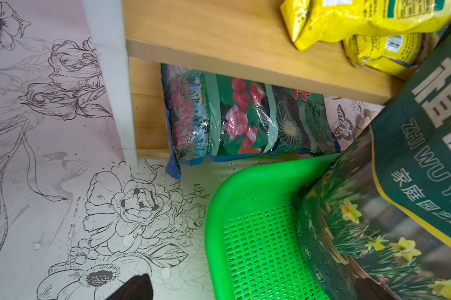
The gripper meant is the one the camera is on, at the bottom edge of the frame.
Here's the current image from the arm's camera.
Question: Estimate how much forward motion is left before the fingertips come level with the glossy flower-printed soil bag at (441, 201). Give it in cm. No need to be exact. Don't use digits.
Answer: Six centimetres

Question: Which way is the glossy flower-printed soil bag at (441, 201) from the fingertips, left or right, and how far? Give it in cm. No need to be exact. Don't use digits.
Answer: Thirteen centimetres to the right

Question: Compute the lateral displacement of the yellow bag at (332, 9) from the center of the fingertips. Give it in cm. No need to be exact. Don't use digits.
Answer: Five centimetres to the right

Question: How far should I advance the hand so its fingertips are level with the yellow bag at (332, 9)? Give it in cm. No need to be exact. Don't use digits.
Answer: Nine centimetres

